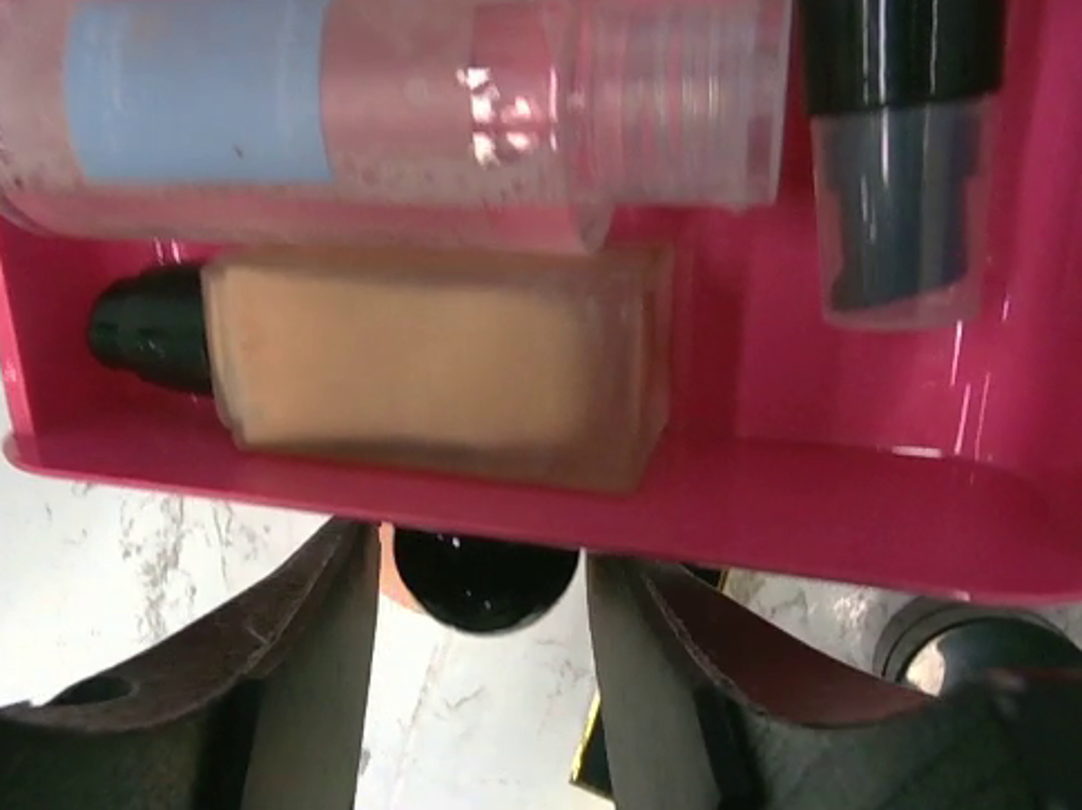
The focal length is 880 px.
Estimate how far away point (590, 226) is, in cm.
11.4
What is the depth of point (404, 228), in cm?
11.7
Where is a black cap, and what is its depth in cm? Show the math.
Location: (148, 320)
Edges: (141, 275), (151, 382)
Span in pixels = √((151 − 141)² + (382 − 275)²) = 107 px
Physical span ≈ 1.8 cm
Depth = focal length × physical span / span in pixels = 880 × 1.8 / 107 = 14.8 cm
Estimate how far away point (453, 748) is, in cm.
25.9
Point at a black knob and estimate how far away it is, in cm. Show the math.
Location: (485, 587)
Edges: (400, 575), (561, 597)
Span in pixels = √((561 − 400)² + (597 − 575)²) = 162 px
Physical span ≈ 2.6 cm
Depth = focal length × physical span / span in pixels = 880 × 2.6 / 162 = 14.1 cm
